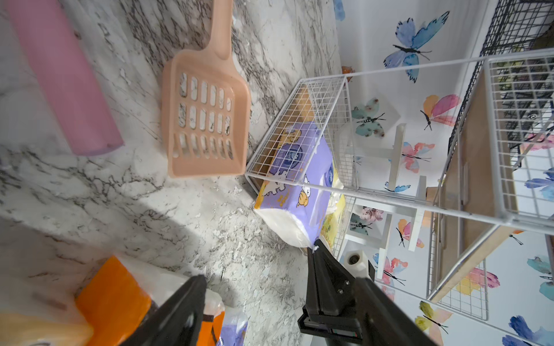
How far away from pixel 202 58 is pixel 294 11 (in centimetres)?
21.3

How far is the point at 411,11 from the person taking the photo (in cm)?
39.6

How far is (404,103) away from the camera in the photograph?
0.54 metres

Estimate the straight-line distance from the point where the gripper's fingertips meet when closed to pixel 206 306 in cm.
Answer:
8.7

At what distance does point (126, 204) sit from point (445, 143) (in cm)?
76.5

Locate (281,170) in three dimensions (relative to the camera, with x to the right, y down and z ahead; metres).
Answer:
(0.003, -0.007, 0.228)

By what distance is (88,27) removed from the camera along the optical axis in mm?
120

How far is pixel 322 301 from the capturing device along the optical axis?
8.47 inches

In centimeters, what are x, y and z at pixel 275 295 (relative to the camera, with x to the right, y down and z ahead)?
(-0.7, 21.5, 37.6)

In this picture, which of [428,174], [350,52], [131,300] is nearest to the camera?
[131,300]

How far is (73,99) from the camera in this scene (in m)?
0.10

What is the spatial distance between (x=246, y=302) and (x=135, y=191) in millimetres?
232

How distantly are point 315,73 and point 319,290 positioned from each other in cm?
34.8

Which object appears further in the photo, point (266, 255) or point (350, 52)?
point (350, 52)

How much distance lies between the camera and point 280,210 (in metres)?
0.20

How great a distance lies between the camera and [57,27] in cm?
9.8

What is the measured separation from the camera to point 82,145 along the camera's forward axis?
111 mm

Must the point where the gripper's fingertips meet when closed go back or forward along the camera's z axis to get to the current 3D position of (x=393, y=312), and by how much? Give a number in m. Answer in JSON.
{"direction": "back", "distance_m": 0.027}

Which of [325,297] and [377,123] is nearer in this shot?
[325,297]

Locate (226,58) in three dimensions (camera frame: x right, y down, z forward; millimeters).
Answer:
(-49, -102, 179)

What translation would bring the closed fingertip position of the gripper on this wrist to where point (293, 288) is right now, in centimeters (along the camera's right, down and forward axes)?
(3.1, 18.8, 34.6)

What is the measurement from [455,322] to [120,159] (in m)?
0.91

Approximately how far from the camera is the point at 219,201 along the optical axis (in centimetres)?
22.7

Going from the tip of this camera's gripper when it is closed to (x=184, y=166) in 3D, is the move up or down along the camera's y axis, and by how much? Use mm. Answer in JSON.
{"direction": "up", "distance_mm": 58}

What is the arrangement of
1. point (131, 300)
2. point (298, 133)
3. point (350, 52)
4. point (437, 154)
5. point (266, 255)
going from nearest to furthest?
1. point (131, 300)
2. point (298, 133)
3. point (266, 255)
4. point (350, 52)
5. point (437, 154)

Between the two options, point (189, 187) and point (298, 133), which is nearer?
point (189, 187)

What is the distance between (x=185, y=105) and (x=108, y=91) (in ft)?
0.17
